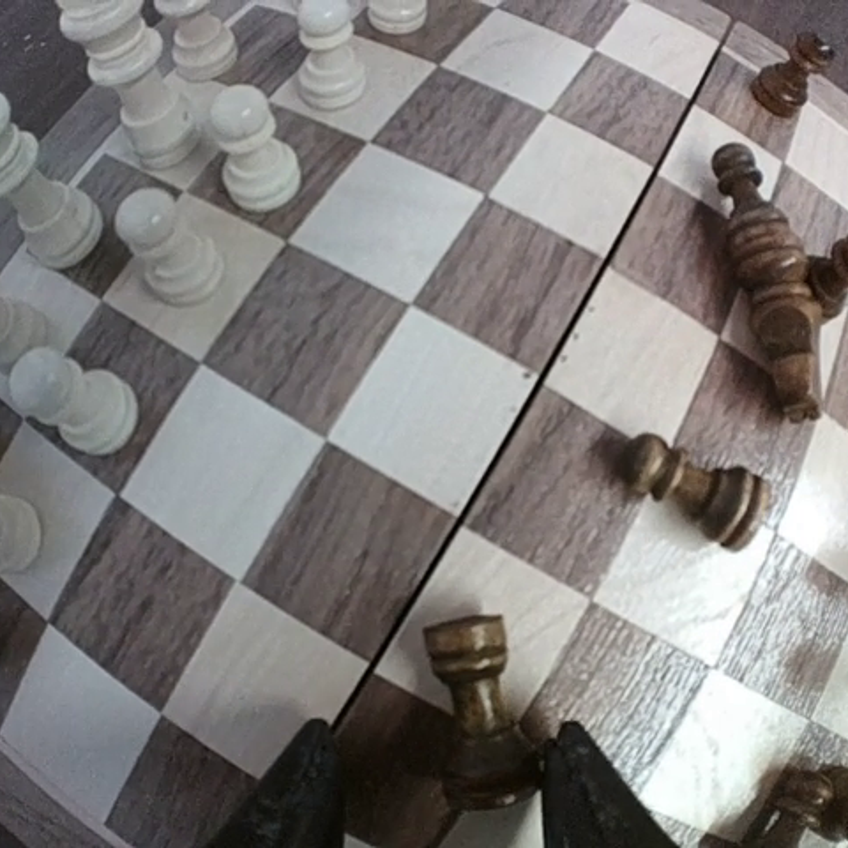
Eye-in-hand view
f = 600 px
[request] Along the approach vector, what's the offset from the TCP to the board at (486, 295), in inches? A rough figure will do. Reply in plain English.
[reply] To be level with the board at (486, 295), the gripper must still advance 2 in.
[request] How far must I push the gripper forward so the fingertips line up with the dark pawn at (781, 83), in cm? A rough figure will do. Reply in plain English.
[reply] Ignoring sideways offset, the dark pawn at (781, 83) is ahead of the fingertips along the tool axis by 9 cm.
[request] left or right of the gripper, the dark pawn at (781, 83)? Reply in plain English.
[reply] To bring the tool in line with the dark pawn at (781, 83), nudge it right.
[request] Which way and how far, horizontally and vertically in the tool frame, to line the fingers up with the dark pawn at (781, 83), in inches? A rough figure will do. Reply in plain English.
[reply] The sideways and vertical offset from the gripper's axis to the dark pawn at (781, 83) is 4 in right and 5 in up.
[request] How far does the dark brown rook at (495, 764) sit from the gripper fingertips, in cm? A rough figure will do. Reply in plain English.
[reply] The distance separating the dark brown rook at (495, 764) from the fingertips is 1 cm.
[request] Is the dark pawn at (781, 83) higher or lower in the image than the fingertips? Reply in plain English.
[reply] In the image, the dark pawn at (781, 83) appears higher than the fingertips.
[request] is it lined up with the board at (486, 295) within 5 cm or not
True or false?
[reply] false
